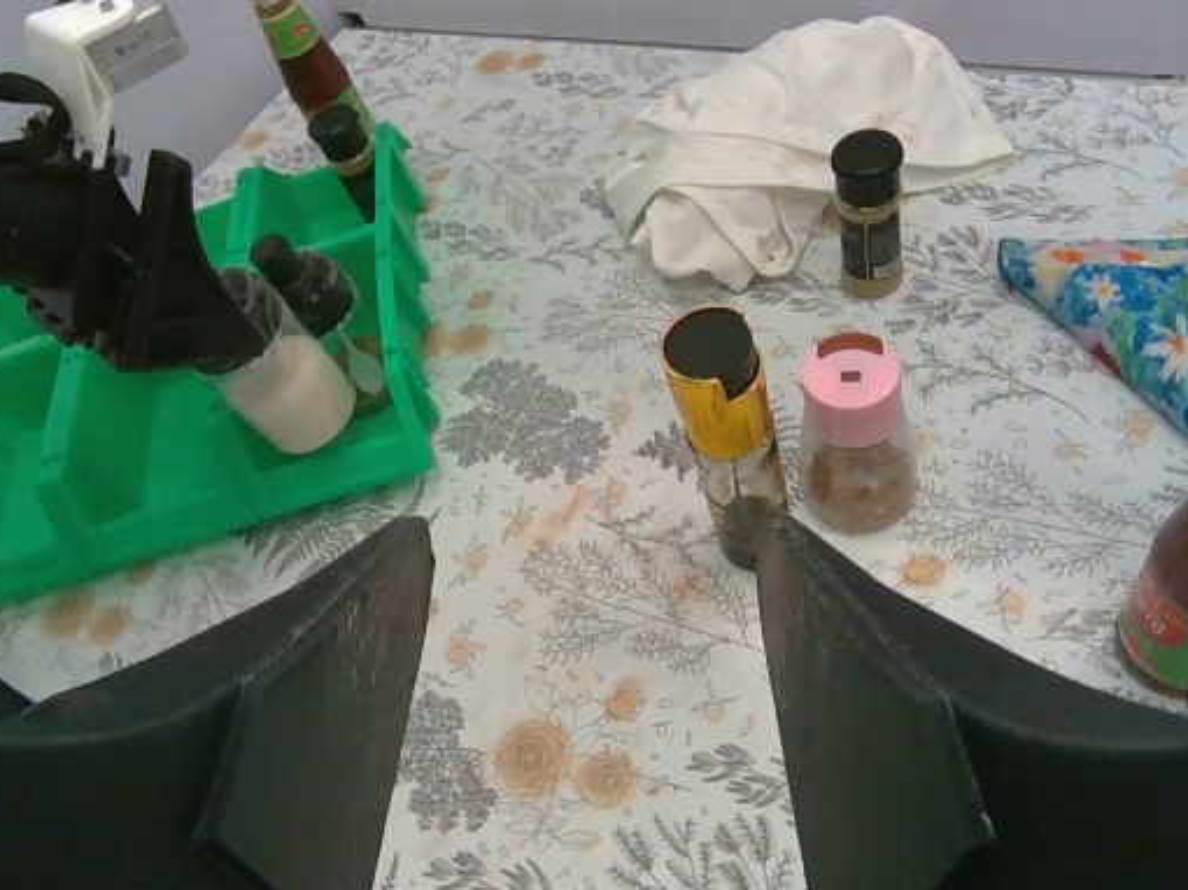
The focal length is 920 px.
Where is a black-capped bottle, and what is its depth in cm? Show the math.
Pixel: (870, 154)
Opposite edges: (837, 213), (897, 213)
Apparent span = 897 − 837 = 60 px
True span ≈ 3.5 cm
Depth = focal length × true span / apparent span = 920 × 3.5 / 60 = 53.7 cm
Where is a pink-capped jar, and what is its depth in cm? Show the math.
Pixel: (856, 432)
Opposite edges: (804, 433), (909, 433)
Apparent span = 909 − 804 = 105 px
True span ≈ 5.1 cm
Depth = focal length × true span / apparent span = 920 × 5.1 / 105 = 44.7 cm
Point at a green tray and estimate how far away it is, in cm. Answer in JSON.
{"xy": [64, 469], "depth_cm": 57.9}
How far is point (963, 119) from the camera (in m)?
0.642
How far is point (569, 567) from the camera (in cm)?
53.6
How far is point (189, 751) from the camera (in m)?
0.063
